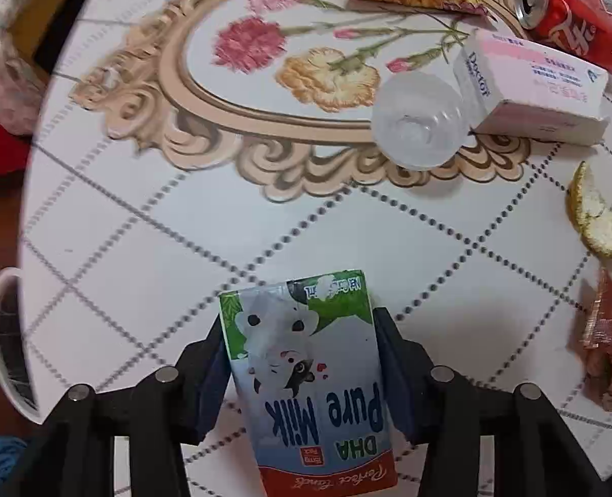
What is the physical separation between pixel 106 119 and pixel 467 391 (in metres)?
0.208

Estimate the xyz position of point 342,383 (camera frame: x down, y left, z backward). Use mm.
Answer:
(41, -11, -88)

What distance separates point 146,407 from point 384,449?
72 millimetres

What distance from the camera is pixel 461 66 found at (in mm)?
125

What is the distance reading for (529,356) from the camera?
11.4cm

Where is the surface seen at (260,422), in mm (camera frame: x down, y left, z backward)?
(55, 14, -87)

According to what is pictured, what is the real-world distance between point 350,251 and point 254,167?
5.6cm

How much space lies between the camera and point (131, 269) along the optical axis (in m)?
0.132

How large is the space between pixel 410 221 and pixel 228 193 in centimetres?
8.0

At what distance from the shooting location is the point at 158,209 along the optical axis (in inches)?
5.30

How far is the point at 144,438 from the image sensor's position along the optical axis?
5.2 centimetres

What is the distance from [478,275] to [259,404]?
10.2 centimetres

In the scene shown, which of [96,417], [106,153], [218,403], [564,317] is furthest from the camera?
[106,153]

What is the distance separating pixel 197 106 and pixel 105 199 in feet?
0.224

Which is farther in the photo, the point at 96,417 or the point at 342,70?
the point at 342,70

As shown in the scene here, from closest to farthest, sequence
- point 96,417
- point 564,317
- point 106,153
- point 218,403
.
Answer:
point 96,417, point 218,403, point 564,317, point 106,153

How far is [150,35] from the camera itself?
15.2cm

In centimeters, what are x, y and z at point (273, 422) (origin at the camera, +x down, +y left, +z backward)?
(5.5, 1.0, -8.7)

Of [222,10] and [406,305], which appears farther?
[222,10]

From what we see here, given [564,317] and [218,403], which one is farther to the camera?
[564,317]

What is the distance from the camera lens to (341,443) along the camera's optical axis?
0.277 feet

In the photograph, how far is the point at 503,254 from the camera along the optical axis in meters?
0.122

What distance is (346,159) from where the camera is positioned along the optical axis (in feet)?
0.434
